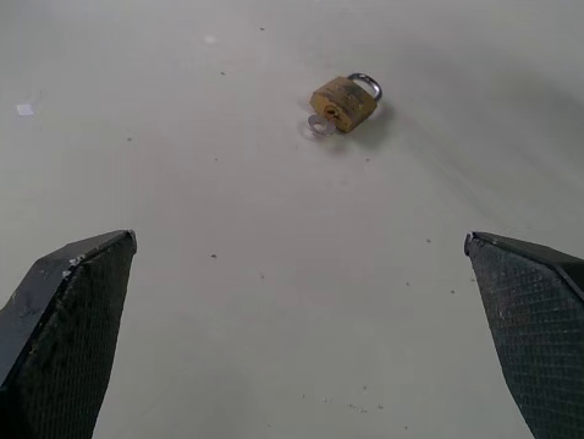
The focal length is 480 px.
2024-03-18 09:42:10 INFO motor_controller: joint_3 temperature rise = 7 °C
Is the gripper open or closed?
The gripper is open, with a wide gap between its two fingers.

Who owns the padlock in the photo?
Can't tell from the photo.

how far away is the padlock @ (346, 102) from the camera in this shot
Answer in cm.
approximately 22.2 cm

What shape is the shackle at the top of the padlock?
The shackle is a curved U shape.

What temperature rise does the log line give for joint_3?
7 °C

